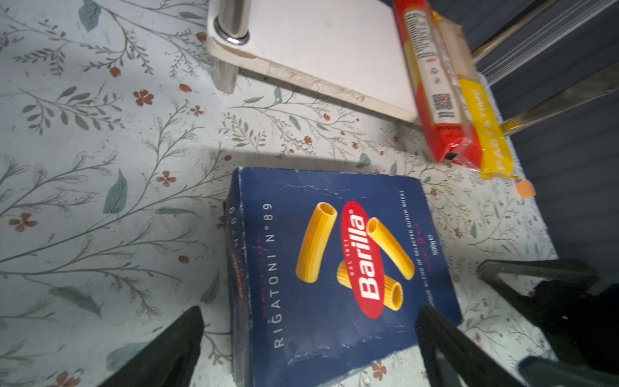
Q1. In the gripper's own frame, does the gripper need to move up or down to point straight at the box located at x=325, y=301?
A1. down

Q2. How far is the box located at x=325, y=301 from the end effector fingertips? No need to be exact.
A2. 7 cm

